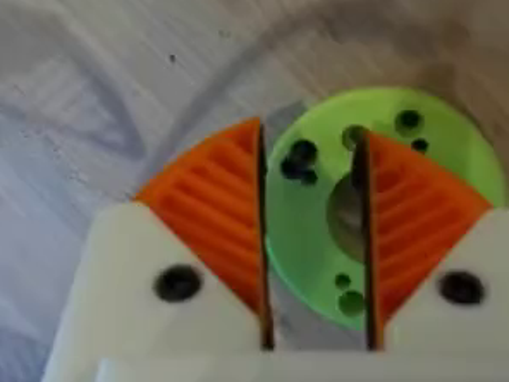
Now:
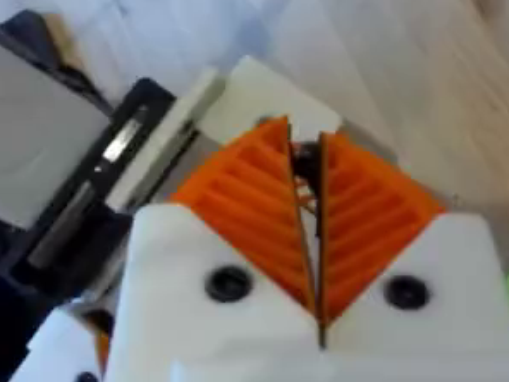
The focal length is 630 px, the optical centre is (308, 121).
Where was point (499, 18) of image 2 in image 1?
out of view
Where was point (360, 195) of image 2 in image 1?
on the gripper
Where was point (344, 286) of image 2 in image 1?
on the gripper
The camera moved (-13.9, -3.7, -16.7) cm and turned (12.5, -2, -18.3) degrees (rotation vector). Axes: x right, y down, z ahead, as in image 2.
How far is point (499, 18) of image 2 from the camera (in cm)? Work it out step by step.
Match in image 1: out of view, so can't triangulate
Depth: about 42.3 cm
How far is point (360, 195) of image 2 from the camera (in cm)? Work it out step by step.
Match in image 1: it moves with the camera, so can't triangulate
Depth: about 16.7 cm
